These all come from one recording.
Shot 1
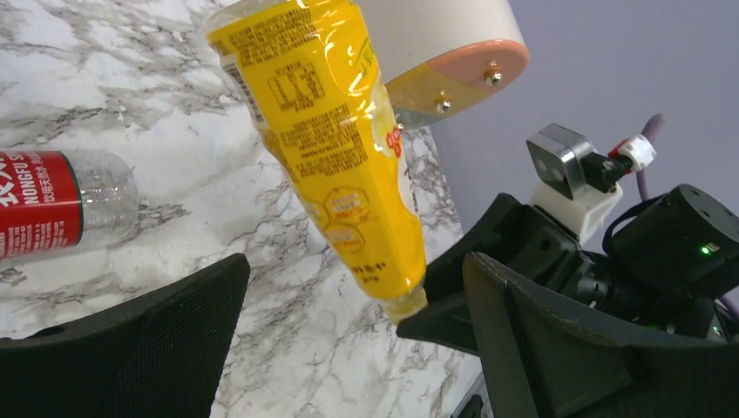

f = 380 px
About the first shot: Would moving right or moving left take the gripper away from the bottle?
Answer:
Right.
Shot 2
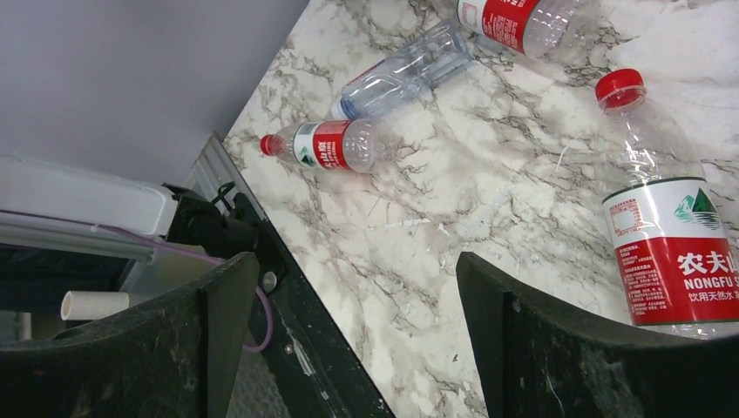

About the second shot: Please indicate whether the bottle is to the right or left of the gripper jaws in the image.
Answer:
Right.
